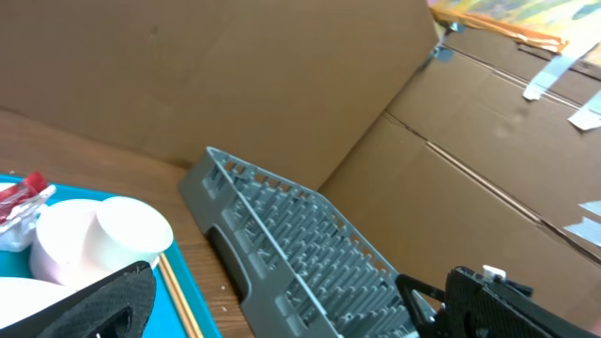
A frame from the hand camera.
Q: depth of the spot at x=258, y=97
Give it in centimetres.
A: Around 73.6 cm
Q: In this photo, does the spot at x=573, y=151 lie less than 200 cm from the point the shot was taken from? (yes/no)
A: Yes
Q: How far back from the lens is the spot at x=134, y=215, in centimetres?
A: Around 31.6 cm
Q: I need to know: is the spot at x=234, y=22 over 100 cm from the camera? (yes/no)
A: No
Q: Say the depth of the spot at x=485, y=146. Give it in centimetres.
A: Around 90.8 cm
